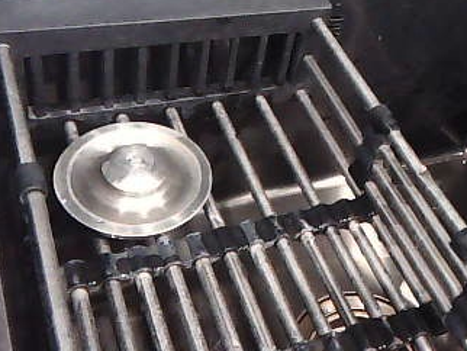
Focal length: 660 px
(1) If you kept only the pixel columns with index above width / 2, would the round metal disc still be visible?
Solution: no
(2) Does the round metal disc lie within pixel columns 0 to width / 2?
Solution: yes
